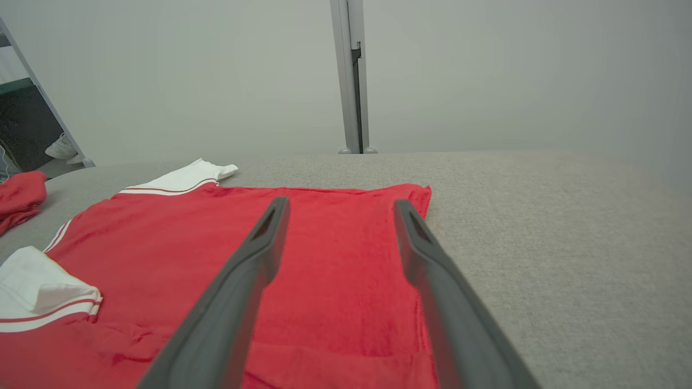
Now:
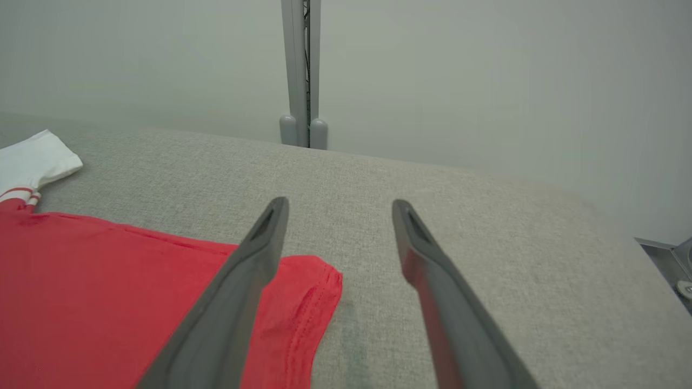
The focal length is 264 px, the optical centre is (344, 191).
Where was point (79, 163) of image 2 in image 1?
[236, 168]
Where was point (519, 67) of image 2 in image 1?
[525, 79]
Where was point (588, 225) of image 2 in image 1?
[603, 164]
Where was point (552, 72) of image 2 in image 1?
[553, 77]
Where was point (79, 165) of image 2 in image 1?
[236, 169]
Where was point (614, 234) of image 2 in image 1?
[627, 167]
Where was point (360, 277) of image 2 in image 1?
[438, 198]
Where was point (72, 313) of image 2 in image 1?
hidden
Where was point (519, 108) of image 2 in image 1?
[534, 110]
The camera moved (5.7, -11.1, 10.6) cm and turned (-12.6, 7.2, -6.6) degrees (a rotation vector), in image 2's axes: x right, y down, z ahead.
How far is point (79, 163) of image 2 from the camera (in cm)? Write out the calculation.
In image 1: (236, 168)
Lens distortion: too large to triangulate
Estimated depth ≈ 24.5 cm
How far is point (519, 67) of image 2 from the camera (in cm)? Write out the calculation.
In image 1: (525, 79)
Lens distortion: small
Without the rotation = (525, 79) rotated by (12.6, -7.2, 6.6) degrees = (512, 37)
Shift in y = 37 − 67 = -30 px
Pixels from centre = 37 − 191 = -154 px
Depth = (focal length × move down − pixels from centre × move ahead) / shift = (264 × (-11.1) − (-154) × 10.6) / (-30) = (-2930.4 − (-1632.4)) / (-30) = -1298 / (-30) = 43.3 cm
